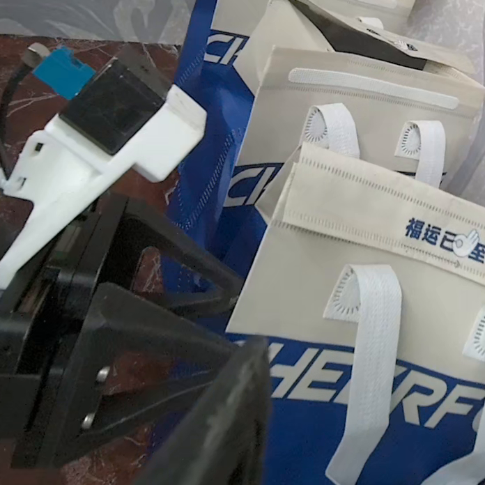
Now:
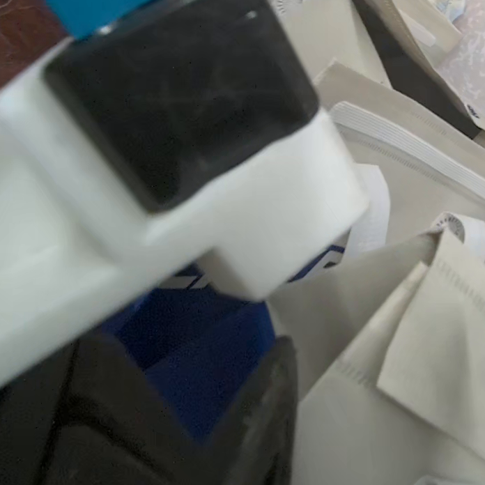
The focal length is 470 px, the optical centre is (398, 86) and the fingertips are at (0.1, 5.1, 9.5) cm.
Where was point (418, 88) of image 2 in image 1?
[358, 46]
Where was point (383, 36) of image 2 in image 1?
[317, 19]
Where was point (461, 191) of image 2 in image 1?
[414, 104]
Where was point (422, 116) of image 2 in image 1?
[361, 62]
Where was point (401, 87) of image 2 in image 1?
[340, 47]
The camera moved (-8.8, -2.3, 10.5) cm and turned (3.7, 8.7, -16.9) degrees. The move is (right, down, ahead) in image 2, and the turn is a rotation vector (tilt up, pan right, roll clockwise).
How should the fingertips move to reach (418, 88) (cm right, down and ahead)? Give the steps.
Same point in image 1: (358, 46)
Lens distortion: small
With the camera's turn undone = (358, 46) rotated by (-3.7, -8.7, 16.9) degrees = (295, 55)
Disparity in x = 295 - 418 = -123 px
Pixels from centre = 295 - 398 = -103 px
Depth = (focal length · move right - pixels from centre · move ahead) / disparity = (470 · (-8.8) - (-103) · 10.5) / (-123) = (-4136 - (-1081.5)) / (-123) = -3054.5 / (-123) = 24.8 cm
Right of the camera = (x - centre x) · depth / focal length = (418 - 398) · 24.8 / 470 = 1.1 cm
Down from the camera = (y - centre y) · depth / focal length = (88 - 86) · 24.8 / 470 = 0.1 cm
From the fingertips = (right, down, depth) - fingertips = (1.1, 0.1, 24.8) - (0.1, 5.1, 9.5) = (1.0, -5.0, 15.3) cm
Between the fingers? no
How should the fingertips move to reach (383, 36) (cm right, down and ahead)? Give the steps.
Same point in image 1: (317, 19)
Lens distortion: small
With the camera's turn undone = (317, 19) rotated by (-3.7, -8.7, 16.9) degrees = (263, 16)
Disparity in x = 263 - 383 = -120 px
Pixels from centre = 263 - 398 = -135 px
Depth = (focal length · move right - pixels from centre · move ahead) / disparity = (470 · (-8.8) - (-135) · 10.5) / (-120) = (-4136 - (-1417.5)) / (-120) = -2718.5 / (-120) = 22.7 cm
Right of the camera = (x - centre x) · depth / focal length = (383 - 398) · 22.7 / 470 = -0.7 cm
Down from the camera = (y - centre y) · depth / focal length = (36 - 86) · 22.7 / 470 = -2.4 cm
From the fingertips = (right, down, depth) - fingertips = (-0.7, -2.4, 22.7) - (0.1, 5.1, 9.5) = (-0.8, -7.5, 13.2) cm
Between the fingers? no
